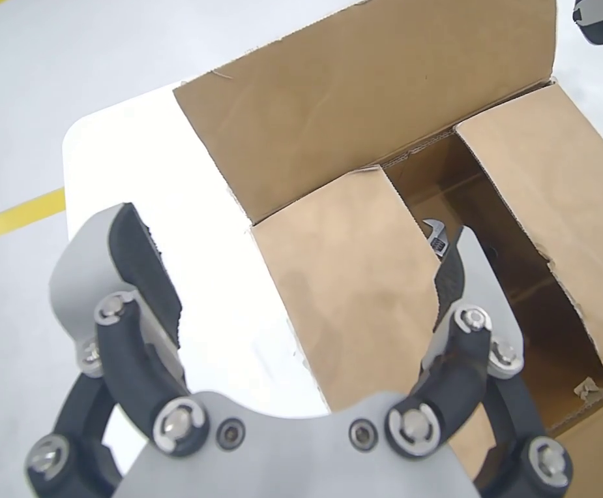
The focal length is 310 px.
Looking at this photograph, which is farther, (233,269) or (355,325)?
(233,269)

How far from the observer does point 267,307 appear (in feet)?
1.349

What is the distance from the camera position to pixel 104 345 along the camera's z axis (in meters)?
0.075

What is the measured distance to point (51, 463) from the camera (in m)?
0.065

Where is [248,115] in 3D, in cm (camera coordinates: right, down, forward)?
(-3.8, -9.3, 20.9)

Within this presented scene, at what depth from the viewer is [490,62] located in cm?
23.2

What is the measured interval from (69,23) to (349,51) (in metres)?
1.962

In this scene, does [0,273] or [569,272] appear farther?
[0,273]

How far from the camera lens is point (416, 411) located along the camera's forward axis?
63 mm

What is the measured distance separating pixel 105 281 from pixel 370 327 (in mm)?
202

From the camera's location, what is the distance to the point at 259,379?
15.53 inches

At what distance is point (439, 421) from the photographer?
6.5 centimetres

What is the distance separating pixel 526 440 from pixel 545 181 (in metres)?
0.245

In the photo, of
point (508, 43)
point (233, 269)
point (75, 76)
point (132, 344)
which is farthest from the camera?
point (75, 76)

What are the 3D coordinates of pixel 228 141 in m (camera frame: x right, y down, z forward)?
(-0.053, -0.077, 0.218)

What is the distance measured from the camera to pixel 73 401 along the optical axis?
0.078m

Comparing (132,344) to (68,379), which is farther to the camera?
(68,379)

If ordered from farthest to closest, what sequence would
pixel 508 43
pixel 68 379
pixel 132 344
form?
pixel 68 379 > pixel 508 43 > pixel 132 344

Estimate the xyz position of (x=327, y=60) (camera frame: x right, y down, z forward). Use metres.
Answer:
(0.018, -0.128, 0.199)

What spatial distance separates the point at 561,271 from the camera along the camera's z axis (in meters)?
0.228

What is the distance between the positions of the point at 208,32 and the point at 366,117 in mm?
1426

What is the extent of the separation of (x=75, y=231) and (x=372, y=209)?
44.7cm
